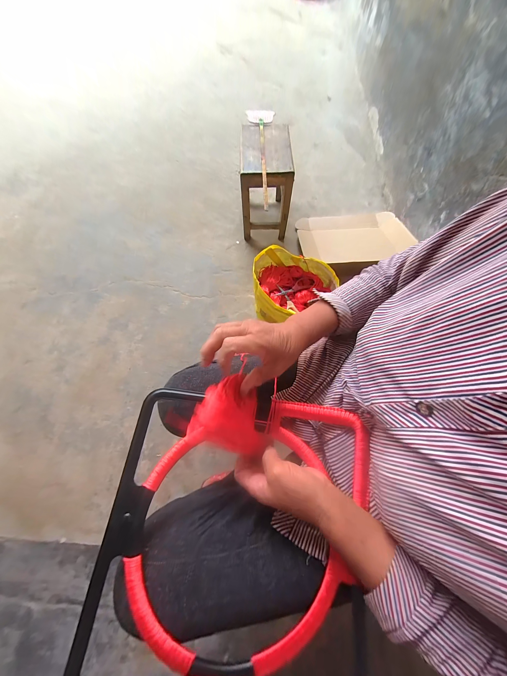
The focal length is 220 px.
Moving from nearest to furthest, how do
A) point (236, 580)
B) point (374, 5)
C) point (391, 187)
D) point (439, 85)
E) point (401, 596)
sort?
1. point (401, 596)
2. point (236, 580)
3. point (439, 85)
4. point (391, 187)
5. point (374, 5)

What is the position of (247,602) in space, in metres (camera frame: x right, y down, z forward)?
(-0.007, 0.310, 0.262)

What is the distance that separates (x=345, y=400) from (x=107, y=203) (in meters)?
1.360

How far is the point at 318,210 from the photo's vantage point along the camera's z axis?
1057 millimetres

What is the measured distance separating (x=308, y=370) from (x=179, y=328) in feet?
2.081

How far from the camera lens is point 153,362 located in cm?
82.8

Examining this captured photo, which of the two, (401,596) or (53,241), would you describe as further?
(53,241)

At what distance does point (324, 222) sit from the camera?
3.345 feet

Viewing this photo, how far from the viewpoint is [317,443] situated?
14.08 inches

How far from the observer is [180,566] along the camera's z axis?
27.0cm

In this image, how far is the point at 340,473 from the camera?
0.322m

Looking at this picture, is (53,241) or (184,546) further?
(53,241)

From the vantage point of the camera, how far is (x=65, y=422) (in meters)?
0.759

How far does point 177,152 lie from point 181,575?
5.176 ft

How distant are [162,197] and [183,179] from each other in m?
0.143

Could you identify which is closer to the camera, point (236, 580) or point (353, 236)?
point (236, 580)

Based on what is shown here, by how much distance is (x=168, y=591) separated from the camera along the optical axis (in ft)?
0.848

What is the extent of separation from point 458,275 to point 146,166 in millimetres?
1365

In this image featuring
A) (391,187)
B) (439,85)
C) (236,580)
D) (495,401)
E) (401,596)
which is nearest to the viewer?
(495,401)

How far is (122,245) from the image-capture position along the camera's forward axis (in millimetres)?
1007

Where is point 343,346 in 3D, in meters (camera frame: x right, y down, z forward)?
(0.158, 0.014, 0.392)

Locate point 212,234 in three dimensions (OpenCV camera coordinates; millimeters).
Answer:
(-188, -478, 1030)

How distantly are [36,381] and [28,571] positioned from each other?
557mm
